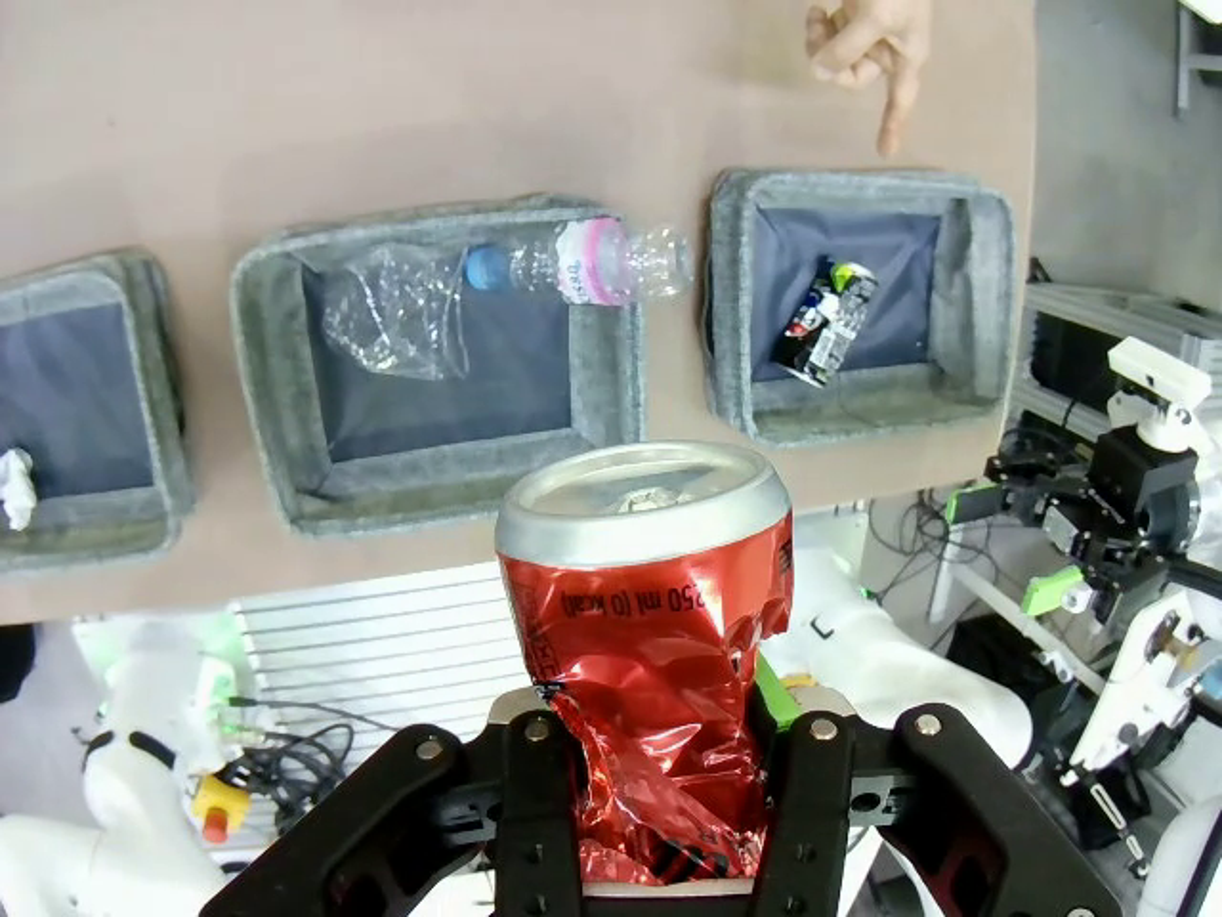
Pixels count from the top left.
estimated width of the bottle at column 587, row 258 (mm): 54
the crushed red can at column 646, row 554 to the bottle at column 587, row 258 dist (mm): 366
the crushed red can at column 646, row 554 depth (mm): 103
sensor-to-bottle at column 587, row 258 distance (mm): 437
